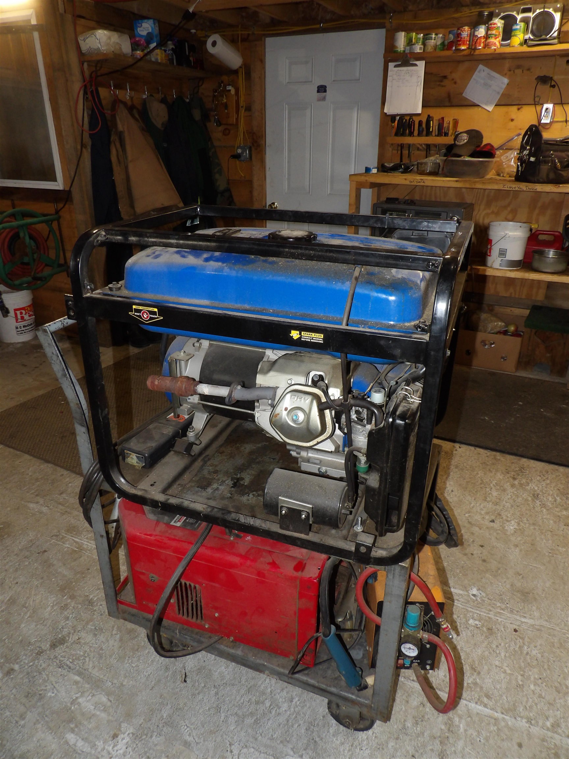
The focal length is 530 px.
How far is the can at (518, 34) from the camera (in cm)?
286.3
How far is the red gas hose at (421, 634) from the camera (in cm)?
124.2
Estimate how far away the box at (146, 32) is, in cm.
326.8
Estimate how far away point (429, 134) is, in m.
3.427
